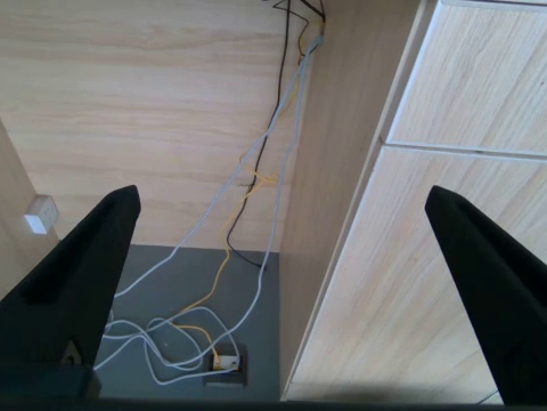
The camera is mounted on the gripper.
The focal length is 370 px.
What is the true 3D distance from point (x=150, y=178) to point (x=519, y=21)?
93.5 centimeters
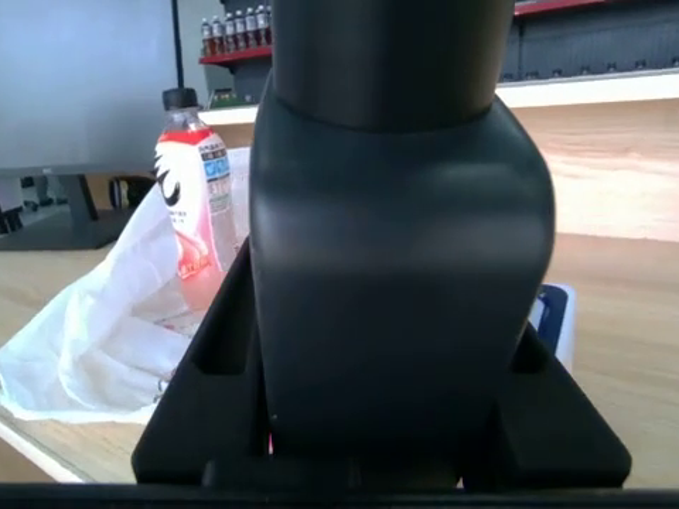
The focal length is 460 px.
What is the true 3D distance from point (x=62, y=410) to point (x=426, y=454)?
30.1 centimeters
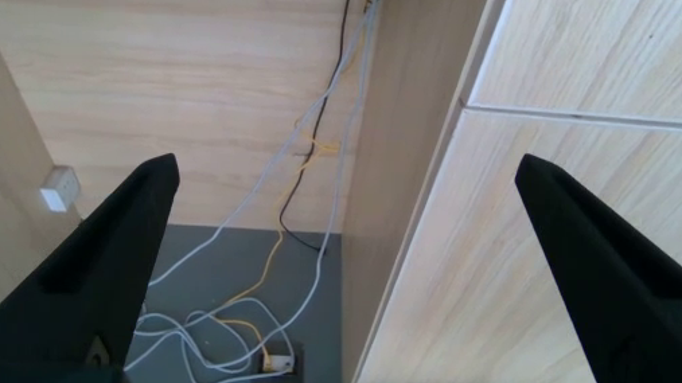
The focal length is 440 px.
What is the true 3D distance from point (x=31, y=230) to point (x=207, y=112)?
49.4 centimeters
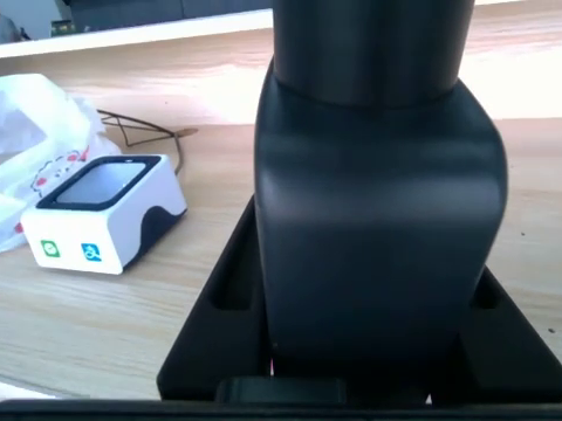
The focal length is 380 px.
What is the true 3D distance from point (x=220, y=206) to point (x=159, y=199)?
7.2 centimeters
